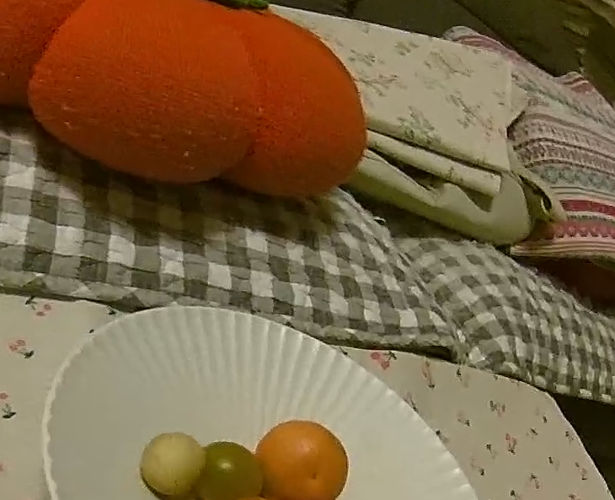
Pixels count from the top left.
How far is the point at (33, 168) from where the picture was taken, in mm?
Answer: 326 mm
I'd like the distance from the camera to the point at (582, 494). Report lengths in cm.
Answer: 43.0 cm
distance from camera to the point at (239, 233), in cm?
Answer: 40.4 cm
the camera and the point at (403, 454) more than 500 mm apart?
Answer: no
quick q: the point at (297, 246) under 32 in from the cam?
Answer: yes
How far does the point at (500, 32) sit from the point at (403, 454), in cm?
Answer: 94.4 cm
